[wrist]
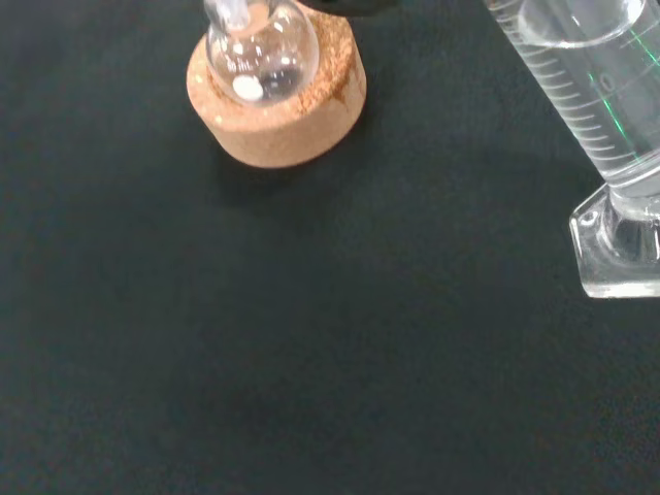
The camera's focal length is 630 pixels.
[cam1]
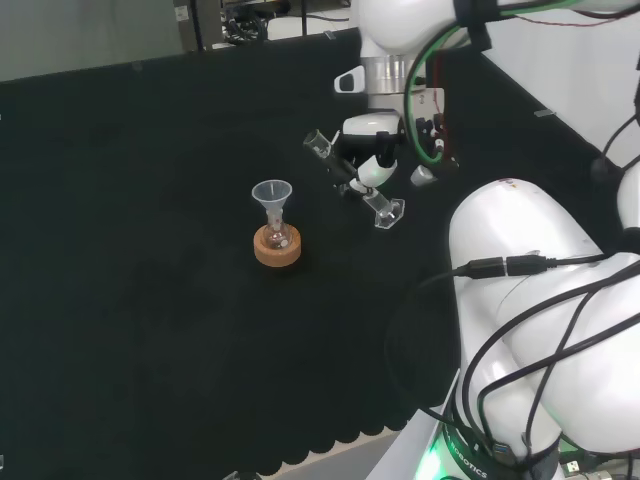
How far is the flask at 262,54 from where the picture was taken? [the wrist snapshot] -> 10.1 in.
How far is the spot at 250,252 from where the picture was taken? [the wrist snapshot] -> 10.8 in.
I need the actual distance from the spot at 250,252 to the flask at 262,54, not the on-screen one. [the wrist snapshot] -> 3.3 in.
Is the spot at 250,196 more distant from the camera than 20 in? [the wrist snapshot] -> No.
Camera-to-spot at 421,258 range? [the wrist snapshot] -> 9.9 in.
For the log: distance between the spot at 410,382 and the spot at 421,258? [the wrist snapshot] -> 2.0 in.
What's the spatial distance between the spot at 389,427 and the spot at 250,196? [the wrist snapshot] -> 4.8 in.
